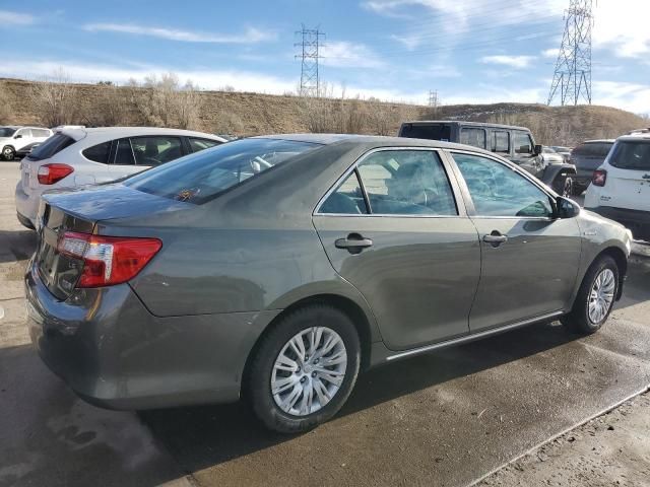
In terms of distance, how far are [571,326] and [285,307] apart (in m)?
3.17

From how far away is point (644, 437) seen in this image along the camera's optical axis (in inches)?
129

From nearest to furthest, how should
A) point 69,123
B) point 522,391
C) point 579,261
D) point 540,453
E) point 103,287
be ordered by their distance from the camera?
1. point 103,287
2. point 540,453
3. point 522,391
4. point 579,261
5. point 69,123

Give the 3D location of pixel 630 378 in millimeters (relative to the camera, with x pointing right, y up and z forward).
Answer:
(2235, -993, 4102)

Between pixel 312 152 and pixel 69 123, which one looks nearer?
pixel 312 152

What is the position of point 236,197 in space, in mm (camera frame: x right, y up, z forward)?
(-455, 236, 2865)

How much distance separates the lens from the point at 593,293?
484 centimetres

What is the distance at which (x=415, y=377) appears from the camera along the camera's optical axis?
13.0 ft

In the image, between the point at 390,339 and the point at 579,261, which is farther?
the point at 579,261

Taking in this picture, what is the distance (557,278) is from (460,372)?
3.55ft

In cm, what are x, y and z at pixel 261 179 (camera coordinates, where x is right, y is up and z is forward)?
(-34, 35, 300)

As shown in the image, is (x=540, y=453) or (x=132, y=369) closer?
(x=132, y=369)

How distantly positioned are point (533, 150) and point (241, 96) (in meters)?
65.7

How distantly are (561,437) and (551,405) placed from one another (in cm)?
42

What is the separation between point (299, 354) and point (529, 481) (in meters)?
1.32

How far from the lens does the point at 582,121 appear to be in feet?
235

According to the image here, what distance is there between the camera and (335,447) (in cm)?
304

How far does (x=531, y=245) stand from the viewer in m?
4.05

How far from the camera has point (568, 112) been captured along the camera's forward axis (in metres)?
75.8

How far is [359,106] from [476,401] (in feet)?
164

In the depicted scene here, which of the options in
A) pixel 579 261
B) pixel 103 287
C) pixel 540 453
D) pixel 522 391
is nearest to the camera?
pixel 103 287

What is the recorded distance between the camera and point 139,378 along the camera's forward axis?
2.56 metres

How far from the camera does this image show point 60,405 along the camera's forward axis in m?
3.31
